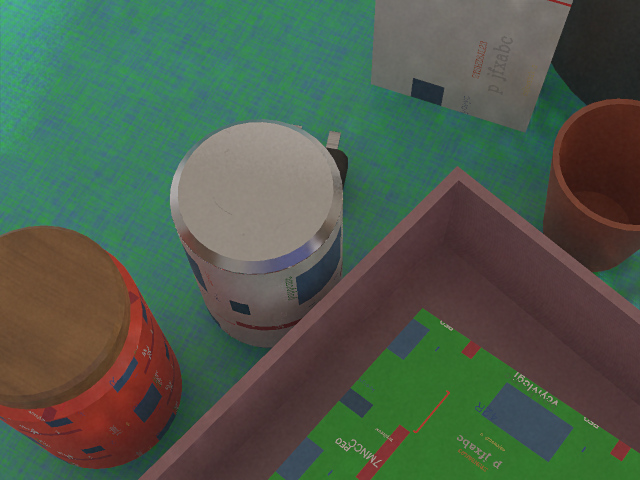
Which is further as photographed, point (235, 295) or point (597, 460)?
point (235, 295)

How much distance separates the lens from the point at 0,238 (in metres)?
0.360

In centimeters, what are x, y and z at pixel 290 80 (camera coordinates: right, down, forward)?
(-1.7, -9.4, 53.9)

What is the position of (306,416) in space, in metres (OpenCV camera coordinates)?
(-0.007, 0.088, 0.455)

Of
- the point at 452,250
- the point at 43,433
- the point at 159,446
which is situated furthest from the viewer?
the point at 452,250

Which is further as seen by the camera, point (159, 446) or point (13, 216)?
point (13, 216)

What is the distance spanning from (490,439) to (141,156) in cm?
25.9

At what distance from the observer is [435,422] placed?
1.257ft

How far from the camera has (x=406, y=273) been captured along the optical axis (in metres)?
0.474

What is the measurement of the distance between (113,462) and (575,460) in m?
0.213

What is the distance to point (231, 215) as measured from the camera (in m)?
0.382

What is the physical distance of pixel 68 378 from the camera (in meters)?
0.337

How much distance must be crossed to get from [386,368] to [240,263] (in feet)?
0.265

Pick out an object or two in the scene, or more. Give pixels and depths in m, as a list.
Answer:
- cup (598,183): 0.494 m
- jar (80,351): 0.341 m

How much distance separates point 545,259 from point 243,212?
14.1cm

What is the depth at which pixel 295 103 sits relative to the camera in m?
0.533

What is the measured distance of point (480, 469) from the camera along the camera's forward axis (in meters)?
0.371

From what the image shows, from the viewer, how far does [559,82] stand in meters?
0.535
